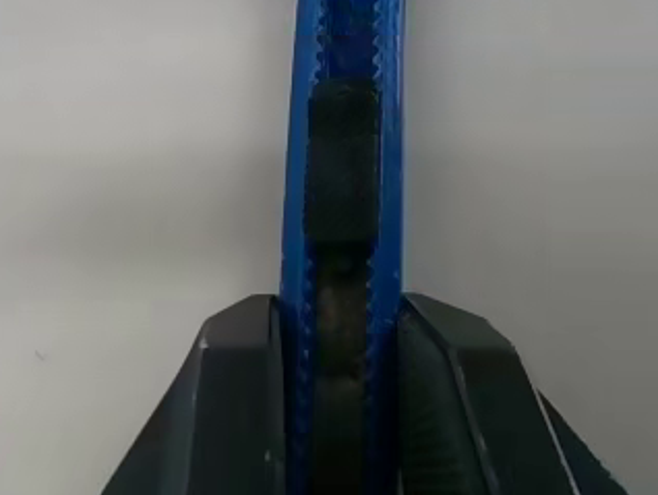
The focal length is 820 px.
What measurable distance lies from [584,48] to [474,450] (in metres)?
0.07

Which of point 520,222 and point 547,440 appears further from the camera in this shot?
point 520,222

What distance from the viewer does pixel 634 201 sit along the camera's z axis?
0.11 metres

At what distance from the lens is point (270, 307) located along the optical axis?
94 millimetres

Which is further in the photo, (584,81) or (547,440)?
(584,81)

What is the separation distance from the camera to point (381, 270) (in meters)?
0.10

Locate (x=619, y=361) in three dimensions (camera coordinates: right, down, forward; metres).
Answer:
(0.034, 0.013, 0.098)

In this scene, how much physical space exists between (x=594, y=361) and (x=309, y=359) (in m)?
0.03

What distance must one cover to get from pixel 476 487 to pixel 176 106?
3.18 inches

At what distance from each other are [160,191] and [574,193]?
0.190 ft

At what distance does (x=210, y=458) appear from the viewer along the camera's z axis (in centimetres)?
6.4

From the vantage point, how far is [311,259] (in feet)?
0.31

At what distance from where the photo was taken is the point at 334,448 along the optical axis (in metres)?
0.09

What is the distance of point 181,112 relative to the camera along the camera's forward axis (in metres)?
0.12

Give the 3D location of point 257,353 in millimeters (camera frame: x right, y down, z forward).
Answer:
(-7, 10, 78)

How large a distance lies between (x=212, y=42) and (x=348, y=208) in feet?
0.15

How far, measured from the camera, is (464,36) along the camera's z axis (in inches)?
4.72

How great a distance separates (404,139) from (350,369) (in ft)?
0.12

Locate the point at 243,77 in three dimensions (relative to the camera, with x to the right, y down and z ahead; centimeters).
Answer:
(-1.3, -2.6, 12.4)

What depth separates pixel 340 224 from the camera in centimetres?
9.5

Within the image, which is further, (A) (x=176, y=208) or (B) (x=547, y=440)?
(A) (x=176, y=208)
